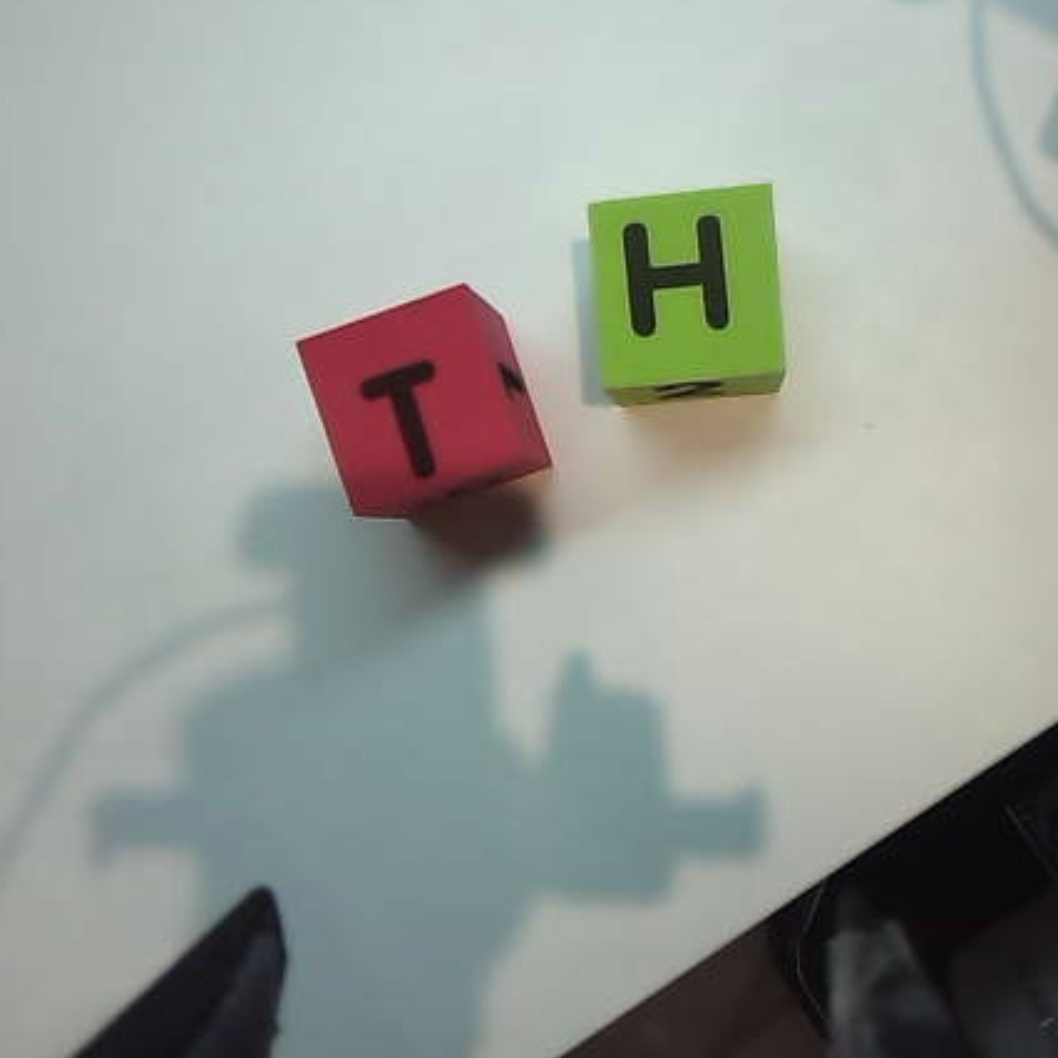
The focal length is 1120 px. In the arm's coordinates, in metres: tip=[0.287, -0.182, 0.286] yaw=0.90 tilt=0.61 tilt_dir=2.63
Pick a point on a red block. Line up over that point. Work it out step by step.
Red block: at (418, 383)
Going straight down, the gripper lands at: (719, 689)
Gap right in the image ≈ -0.081 m
Gap up in the image ≈ 0.085 m
Image right, in the arm's axes = (cos(yaw), sin(yaw)) = (cos(0.90), sin(0.90)) = (0.622, 0.783)
Image up, in the arm's axes = (-sin(yaw), cos(yaw)) = (-0.783, 0.622)
Move = gap right * image right + gap up * image up = -0.081 * (0.622, 0.783) + 0.085 * (-0.783, 0.622) = (-0.117, -0.011) m
New position = tip + move = (0.287, -0.182) + (-0.117, -0.011) = (0.170, -0.193) m
Distance to move = sqrt((-0.117)^2 + (-0.011)^2) = 0.118 m
Already lined up (within 0.02 m)? 0.118 >= 0.02, so no
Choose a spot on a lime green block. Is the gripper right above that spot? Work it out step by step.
Lime green block: at (681, 259)
Going straight down, the gripper lands at: (719, 689)
Gap right in the image ≈ -0.010 m
Gap up in the image ≈ 0.120 m
Image right, in the arm's axes = (cos(yaw), sin(yaw)) = (cos(0.90), sin(0.90)) = (0.622, 0.783)
Image up, in the arm's axes = (-sin(yaw), cos(yaw)) = (-0.783, 0.622)
Move = gap right * image right + gap up * image up = -0.010 * (0.622, 0.783) + 0.120 * (-0.783, 0.622) = (-0.100, 0.067) m
New position = tip + move = (0.287, -0.182) + (-0.100, 0.067) = (0.187, -0.115) m
Distance to move = sqrt((-0.100)^2 + 0.067^2) = 0.120 m
Lined up (within 0.02 m)? 0.120 >= 0.02, so no
